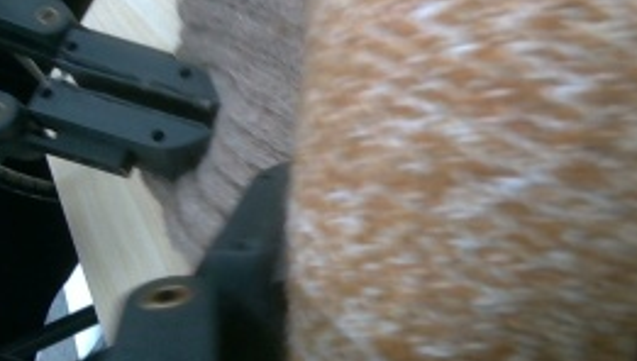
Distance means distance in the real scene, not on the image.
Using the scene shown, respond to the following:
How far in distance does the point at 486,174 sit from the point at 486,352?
0.071 feet

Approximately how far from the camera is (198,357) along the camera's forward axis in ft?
0.198

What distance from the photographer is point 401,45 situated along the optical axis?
0.065 m

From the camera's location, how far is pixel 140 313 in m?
0.068

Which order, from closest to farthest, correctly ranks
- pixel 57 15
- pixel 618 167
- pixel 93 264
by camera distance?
pixel 618 167 < pixel 57 15 < pixel 93 264

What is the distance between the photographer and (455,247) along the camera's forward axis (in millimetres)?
63

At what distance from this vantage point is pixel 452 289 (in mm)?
63

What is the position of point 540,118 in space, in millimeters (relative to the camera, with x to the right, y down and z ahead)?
(26, -7, 59)

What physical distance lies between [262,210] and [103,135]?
0.042 m

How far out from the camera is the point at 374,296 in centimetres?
6.7

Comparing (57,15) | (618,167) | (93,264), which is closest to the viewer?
(618,167)

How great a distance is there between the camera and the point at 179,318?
0.067 meters

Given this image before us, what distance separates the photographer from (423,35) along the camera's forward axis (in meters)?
0.064

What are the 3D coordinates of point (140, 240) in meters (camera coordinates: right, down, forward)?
(-0.075, 0.025, 0.234)

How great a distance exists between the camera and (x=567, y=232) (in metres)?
0.060

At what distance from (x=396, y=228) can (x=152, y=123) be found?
6.1 cm

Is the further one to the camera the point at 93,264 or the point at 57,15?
the point at 93,264

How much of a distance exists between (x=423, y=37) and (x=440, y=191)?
19 millimetres

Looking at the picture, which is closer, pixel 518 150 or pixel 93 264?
pixel 518 150

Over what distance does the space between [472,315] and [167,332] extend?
3.6 cm

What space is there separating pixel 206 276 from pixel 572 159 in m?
0.050

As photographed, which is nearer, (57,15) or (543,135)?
(543,135)

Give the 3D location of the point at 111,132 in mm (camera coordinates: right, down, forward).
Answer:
(-40, -9, 108)
